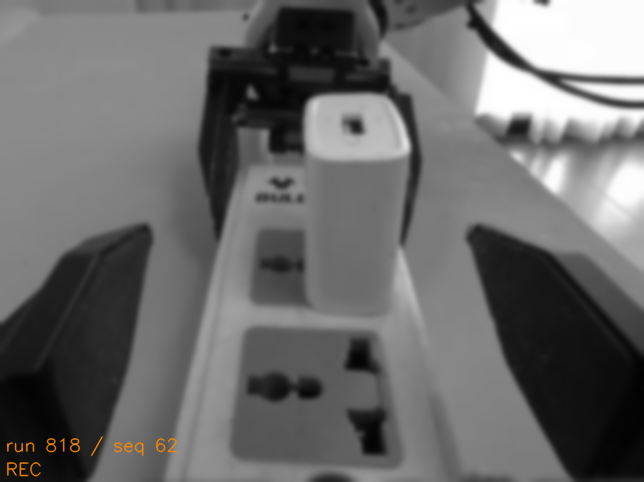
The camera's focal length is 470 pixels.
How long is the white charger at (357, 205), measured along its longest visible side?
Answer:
0.061m
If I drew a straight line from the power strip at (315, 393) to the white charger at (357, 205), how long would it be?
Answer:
0.047m
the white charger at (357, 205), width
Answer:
0.024m
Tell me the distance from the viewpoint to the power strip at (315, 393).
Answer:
0.113m
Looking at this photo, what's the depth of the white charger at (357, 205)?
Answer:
0.112m
